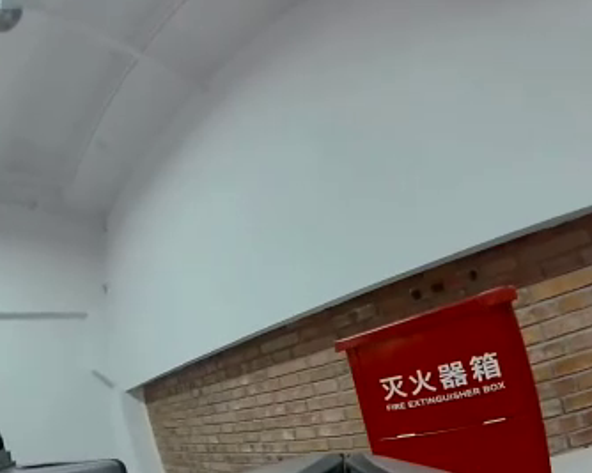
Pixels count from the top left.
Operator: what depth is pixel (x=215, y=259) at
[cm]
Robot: 129.6 cm
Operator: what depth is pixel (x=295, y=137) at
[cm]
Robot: 115.9 cm
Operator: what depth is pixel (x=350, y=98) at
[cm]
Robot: 104.3 cm
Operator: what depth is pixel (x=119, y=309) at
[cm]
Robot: 206.2 cm
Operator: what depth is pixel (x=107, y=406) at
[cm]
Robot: 172.2 cm
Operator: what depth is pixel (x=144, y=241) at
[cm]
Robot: 189.9 cm
